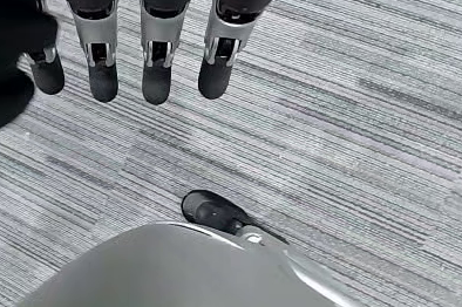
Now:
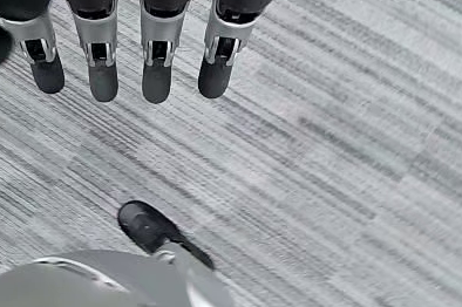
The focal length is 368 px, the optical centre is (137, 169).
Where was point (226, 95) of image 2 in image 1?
[272, 71]
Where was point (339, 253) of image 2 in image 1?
[429, 215]
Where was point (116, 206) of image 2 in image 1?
[177, 201]
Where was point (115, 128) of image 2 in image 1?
[164, 123]
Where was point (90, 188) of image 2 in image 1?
[148, 186]
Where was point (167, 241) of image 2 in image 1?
[240, 226]
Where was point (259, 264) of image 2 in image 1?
[341, 239]
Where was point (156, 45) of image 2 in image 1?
on the gripper
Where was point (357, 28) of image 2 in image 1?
out of view
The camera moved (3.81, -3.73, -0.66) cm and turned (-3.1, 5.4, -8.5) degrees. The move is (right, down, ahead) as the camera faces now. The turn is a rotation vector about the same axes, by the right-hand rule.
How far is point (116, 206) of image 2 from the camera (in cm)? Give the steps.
Match in image 1: (177, 201)
Lens distortion: small
With the camera's turn undone = (177, 201) rotated by (3.1, -5.4, 8.5) degrees = (139, 184)
Parallax in x = 139 − 116 = 23 px
Pixels from centre = 139 − 137 = 2 px
Depth = (focal length × move right − pixels from centre × move ahead) ÷ parallax = (368 × 3.81 − 2 × (-0.66)) ÷ 23 = (1402.08 − (-1.32)) ÷ 23 = 1403.4 ÷ 23 = 61.0 cm
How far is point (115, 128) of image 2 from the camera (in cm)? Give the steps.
Match in image 1: (164, 123)
Lens distortion: small
With the camera's turn undone = (164, 123) rotated by (3.1, -5.4, 8.5) degrees = (137, 105)
Parallax in y = 105 − 128 = -23 px
Pixels from centre = 105 − 169 = -64 px
Depth = (focal length × move down − pixels from centre × move ahead) ÷ parallax = (368 × (-3.73) − (-64) × (-0.66)) ÷ (-23) = (-1372.64 − 42.24) ÷ (-23) = -1414.88 ÷ (-23) = 61.5 cm
